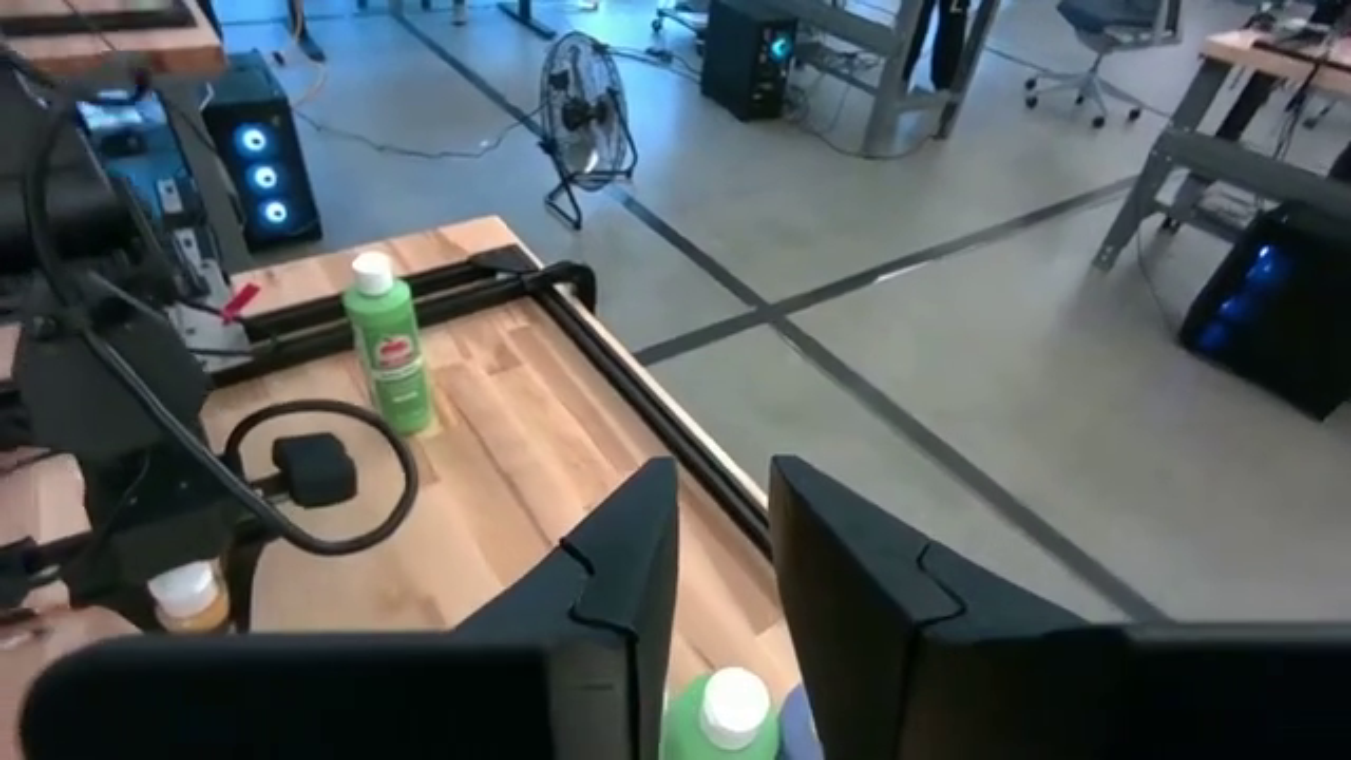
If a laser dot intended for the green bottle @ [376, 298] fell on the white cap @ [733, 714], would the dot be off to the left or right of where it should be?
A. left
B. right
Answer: B
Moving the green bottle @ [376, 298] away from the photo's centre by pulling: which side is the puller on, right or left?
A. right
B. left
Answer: B
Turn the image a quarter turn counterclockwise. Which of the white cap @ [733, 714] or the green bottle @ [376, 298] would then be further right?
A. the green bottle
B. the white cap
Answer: B
